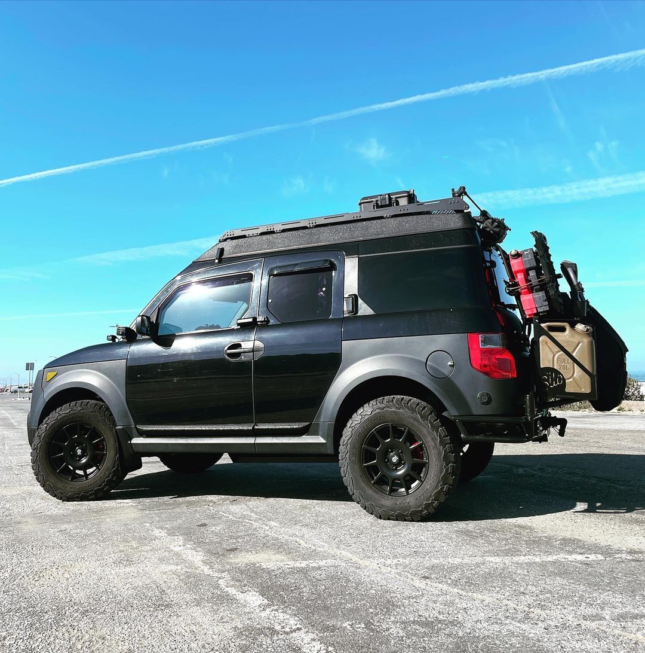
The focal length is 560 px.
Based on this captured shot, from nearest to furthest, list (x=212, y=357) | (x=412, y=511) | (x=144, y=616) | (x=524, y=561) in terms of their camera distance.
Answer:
(x=144, y=616)
(x=524, y=561)
(x=412, y=511)
(x=212, y=357)

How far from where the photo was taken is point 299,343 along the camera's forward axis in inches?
180

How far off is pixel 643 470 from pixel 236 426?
4409mm

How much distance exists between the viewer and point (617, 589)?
8.80 ft

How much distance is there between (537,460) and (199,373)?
4.40 meters

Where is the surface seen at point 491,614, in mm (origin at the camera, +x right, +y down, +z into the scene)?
(719, 1225, 2395)

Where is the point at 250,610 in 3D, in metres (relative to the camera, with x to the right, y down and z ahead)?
(-0.32, 1.25, 2.47)

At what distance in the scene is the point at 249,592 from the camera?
8.84 ft

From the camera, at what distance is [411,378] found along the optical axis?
412 centimetres

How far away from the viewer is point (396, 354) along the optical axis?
422 cm

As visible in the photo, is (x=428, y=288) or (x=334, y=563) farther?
(x=428, y=288)

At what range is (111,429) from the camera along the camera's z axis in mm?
5164

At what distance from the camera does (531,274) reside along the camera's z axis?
4.39m

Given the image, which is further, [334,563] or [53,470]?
[53,470]

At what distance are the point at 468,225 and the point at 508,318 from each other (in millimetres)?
778

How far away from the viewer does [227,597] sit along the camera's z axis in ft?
8.64

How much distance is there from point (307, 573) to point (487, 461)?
307 centimetres

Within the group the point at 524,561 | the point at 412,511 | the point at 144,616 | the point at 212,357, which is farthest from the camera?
the point at 212,357

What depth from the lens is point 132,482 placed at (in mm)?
6082

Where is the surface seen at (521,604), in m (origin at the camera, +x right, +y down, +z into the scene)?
(0.88, 1.24, 2.50)

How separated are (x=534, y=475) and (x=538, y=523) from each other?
2042 mm

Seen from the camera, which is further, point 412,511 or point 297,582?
point 412,511

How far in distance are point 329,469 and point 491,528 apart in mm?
3198
